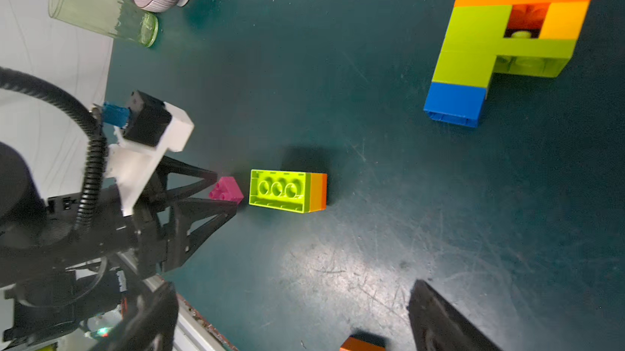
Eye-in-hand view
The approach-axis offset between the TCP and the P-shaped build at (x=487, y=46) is 10.9 centimetres.
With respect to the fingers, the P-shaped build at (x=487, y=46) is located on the right.
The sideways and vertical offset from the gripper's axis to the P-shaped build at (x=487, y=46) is 12.3 centimetres right and 7.3 centimetres up.
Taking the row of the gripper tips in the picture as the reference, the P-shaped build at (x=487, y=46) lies above it.
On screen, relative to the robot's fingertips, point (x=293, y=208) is higher.
